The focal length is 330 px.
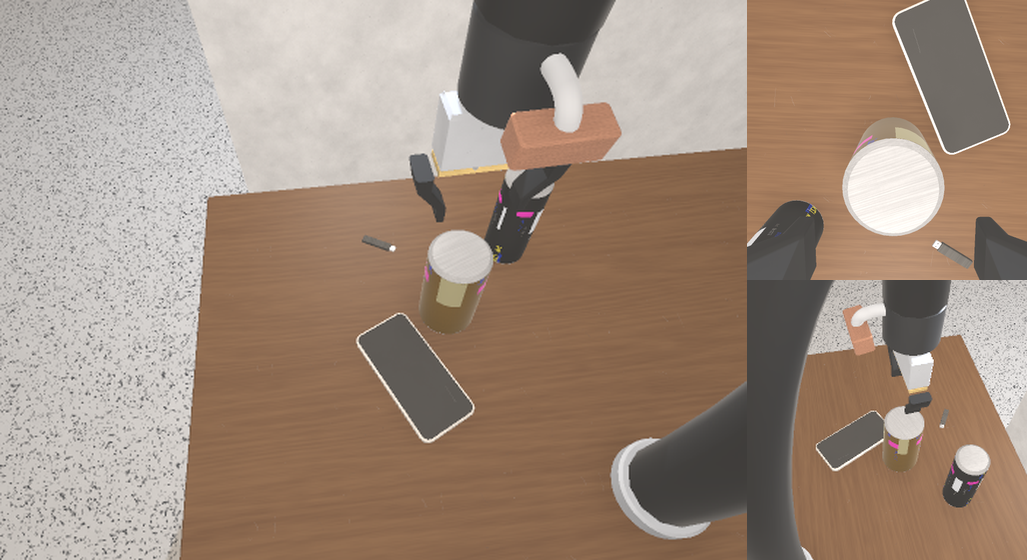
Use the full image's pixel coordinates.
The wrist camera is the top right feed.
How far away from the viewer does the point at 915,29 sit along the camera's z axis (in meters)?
0.297

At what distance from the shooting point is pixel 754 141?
327 millimetres

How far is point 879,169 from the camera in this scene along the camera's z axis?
20.4 cm

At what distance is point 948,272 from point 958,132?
15.5 centimetres

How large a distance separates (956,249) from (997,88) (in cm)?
17.2

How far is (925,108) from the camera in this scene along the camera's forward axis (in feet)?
1.045

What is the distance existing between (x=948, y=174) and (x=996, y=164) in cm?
5.0

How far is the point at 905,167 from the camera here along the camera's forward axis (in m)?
0.204

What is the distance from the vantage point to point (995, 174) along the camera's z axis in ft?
1.083

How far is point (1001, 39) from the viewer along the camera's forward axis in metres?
0.306

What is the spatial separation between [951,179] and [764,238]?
183 mm

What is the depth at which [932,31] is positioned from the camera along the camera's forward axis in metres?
0.297

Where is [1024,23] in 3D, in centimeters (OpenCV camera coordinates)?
(12.8, -10.9, 30.3)

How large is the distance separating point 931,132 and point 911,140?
11.9 cm

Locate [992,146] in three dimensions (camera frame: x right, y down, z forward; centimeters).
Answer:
(10.5, 0.6, 32.5)

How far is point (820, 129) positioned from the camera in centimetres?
32.4

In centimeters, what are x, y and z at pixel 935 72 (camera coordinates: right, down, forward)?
(4.5, -6.3, 30.4)
